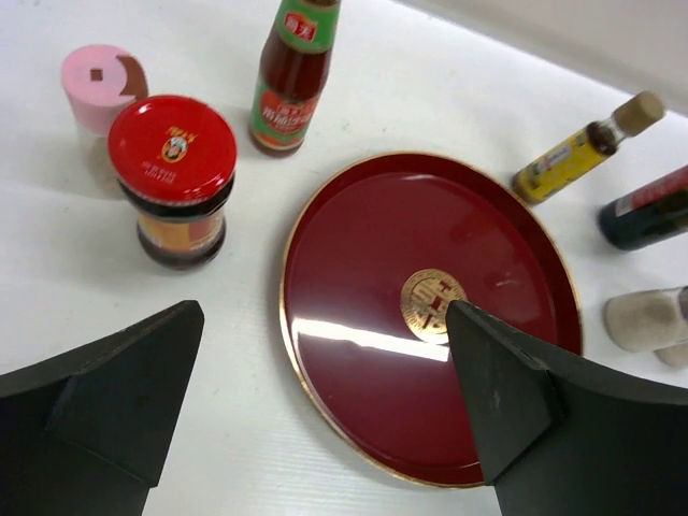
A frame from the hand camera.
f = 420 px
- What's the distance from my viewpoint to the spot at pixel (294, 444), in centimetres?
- ~32.0 cm
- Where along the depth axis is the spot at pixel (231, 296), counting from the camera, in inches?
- ~13.4 in
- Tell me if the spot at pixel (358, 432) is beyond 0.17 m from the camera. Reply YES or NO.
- YES
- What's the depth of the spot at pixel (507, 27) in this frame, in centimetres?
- ~56.7 cm
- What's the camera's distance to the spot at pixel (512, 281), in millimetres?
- ~429 mm
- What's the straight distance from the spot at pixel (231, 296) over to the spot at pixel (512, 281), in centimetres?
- ~28.0 cm
